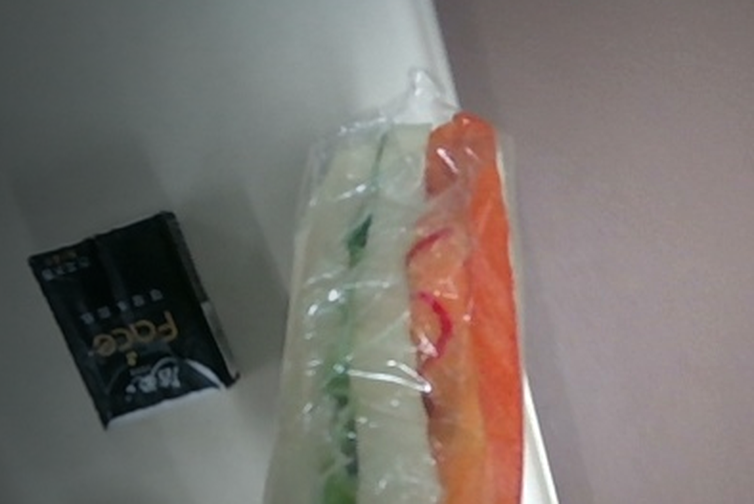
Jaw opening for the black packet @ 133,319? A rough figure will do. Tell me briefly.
The true width of the black packet @ 133,319 is 2 inches.
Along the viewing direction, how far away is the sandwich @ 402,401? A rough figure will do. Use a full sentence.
The picture puts the sandwich @ 402,401 at a depth of 4 inches.
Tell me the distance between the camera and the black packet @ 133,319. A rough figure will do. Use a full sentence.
The black packet @ 133,319 lies at roughly 11 inches from the camera.
